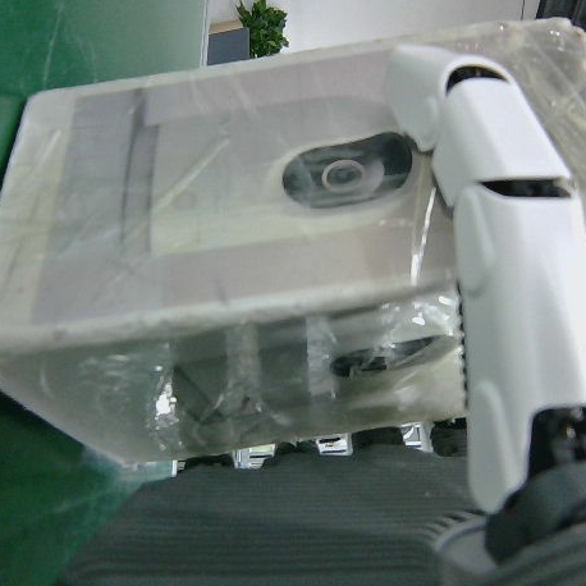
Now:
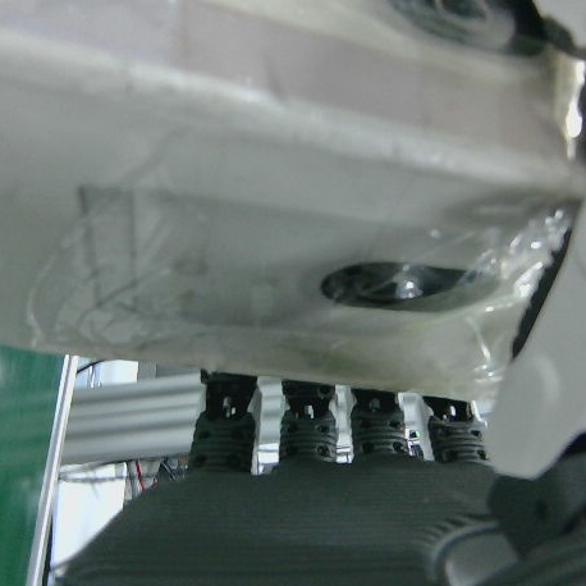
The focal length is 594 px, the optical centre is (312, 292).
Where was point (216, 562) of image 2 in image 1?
on the gripper
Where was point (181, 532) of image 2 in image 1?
on the gripper
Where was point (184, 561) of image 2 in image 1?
on the gripper
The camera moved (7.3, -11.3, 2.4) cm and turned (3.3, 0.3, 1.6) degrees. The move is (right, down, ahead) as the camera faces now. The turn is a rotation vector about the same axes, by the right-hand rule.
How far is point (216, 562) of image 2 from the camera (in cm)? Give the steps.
Same point in image 1: it moves with the camera, so can't triangulate
Depth ≈ 8.2 cm
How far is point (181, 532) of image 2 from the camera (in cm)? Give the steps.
Same point in image 1: it moves with the camera, so can't triangulate
Depth ≈ 8.8 cm
